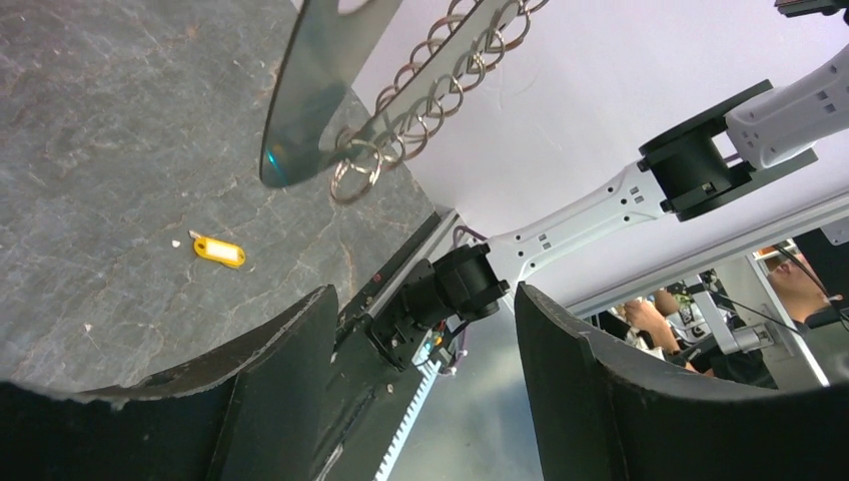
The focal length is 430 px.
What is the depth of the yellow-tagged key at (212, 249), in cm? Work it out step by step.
Real size ≈ 4.5 cm
Edge pixels: (195, 243), (244, 260)
Size in the image = √((244 - 195)² + (260 - 243)²) = 52 px
Distance from the camera = focal length · real size / size in the image = 430 · 4.5 / 52 = 37.2 cm
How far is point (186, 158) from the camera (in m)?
0.42
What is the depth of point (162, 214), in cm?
37.9
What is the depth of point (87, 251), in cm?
32.0
